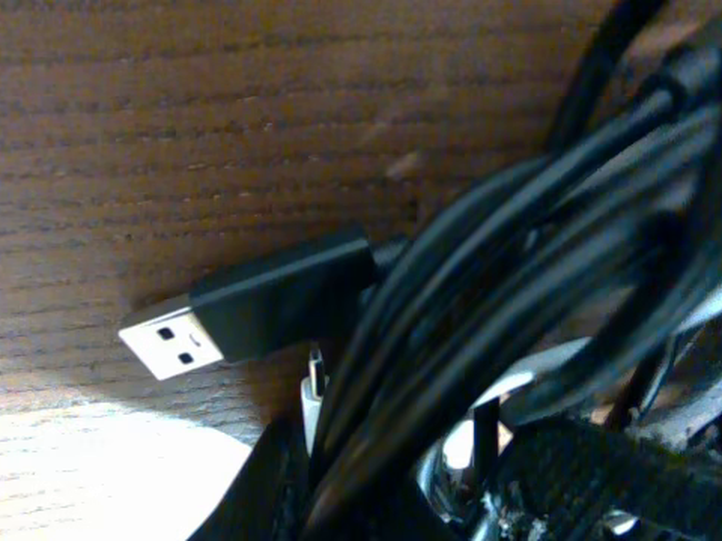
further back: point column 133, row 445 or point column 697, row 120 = point column 133, row 445
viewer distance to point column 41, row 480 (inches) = 3.3
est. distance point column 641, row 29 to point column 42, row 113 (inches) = 3.3
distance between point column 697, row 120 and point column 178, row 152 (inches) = 2.7
